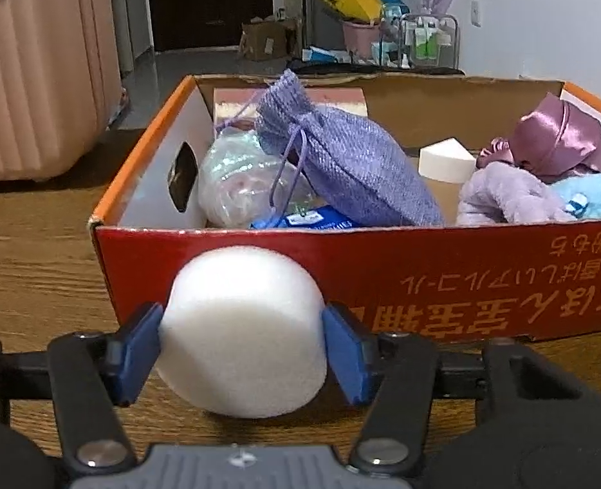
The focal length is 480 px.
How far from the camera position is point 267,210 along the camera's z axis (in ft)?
0.835

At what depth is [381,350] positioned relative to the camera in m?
0.110

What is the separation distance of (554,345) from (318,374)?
133 millimetres

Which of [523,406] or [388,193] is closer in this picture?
[523,406]

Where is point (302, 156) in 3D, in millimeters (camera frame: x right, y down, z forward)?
(1, -40, 220)

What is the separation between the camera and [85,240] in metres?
0.289

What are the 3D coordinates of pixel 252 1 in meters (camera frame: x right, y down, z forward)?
(-0.416, -2.288, 4.138)

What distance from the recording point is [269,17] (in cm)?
406.5

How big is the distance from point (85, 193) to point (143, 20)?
14.225ft

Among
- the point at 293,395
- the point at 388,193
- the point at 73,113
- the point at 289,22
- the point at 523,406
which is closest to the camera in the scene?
the point at 523,406

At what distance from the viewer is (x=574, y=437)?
0.062 metres

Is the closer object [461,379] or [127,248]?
[461,379]

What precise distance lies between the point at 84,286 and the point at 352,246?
0.533 ft

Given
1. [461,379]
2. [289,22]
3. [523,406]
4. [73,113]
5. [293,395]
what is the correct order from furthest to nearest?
[289,22]
[73,113]
[293,395]
[461,379]
[523,406]

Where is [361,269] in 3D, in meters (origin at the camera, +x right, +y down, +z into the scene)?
(0.023, 0.009, 0.179)

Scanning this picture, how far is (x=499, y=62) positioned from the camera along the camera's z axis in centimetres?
144.6

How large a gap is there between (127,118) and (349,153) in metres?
2.818

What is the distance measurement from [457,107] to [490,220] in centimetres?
15.8

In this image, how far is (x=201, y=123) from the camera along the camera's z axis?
0.341m

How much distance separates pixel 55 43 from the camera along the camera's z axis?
288 millimetres

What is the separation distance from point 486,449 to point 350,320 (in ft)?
0.236

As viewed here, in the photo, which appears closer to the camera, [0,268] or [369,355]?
[369,355]

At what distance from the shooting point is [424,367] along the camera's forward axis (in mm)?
95
